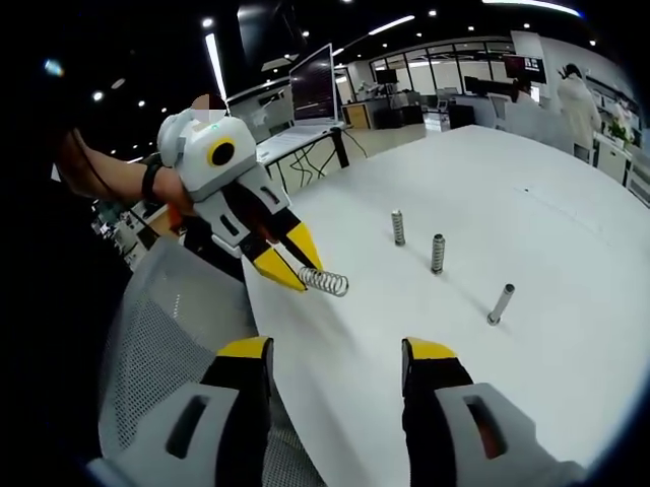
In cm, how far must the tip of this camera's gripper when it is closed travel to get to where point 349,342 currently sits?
11.1

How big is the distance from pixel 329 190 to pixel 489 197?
392 millimetres

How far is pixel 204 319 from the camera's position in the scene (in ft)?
0.834

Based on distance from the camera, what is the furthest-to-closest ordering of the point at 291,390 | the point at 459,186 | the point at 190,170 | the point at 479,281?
1. the point at 459,186
2. the point at 479,281
3. the point at 291,390
4. the point at 190,170

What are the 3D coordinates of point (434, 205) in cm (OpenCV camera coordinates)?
(19.4, -8.3, 37.8)

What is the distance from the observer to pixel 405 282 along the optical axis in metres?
0.267

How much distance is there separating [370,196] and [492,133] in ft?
2.604

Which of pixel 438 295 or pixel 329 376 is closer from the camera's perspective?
pixel 329 376

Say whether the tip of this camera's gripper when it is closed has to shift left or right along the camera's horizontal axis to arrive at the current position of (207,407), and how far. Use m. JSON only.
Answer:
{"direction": "left", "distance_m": 0.044}

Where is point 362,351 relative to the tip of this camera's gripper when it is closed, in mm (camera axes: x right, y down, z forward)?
(27, 51, 88)

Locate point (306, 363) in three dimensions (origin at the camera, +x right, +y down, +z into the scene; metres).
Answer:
(-0.031, 0.132, 0.218)

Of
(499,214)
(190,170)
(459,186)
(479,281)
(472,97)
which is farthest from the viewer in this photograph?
(472,97)

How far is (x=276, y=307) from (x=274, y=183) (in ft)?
0.589

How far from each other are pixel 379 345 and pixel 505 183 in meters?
0.467

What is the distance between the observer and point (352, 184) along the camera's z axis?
21.43 inches

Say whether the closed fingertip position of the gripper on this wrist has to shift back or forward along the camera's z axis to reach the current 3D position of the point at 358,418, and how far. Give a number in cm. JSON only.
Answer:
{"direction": "forward", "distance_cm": 3.1}

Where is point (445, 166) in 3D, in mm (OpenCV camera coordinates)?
(302, -220, 496)

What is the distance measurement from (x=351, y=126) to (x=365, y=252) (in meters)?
5.521

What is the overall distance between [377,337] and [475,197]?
1.130 ft

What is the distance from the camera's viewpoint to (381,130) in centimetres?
438.9

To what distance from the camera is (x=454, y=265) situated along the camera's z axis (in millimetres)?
261

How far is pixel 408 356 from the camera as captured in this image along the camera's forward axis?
0.088 m

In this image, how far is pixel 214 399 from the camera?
5.0 cm

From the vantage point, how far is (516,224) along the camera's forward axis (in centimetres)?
27.2

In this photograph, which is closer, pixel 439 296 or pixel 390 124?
pixel 439 296

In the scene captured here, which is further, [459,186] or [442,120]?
[442,120]

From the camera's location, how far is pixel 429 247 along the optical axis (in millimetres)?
302
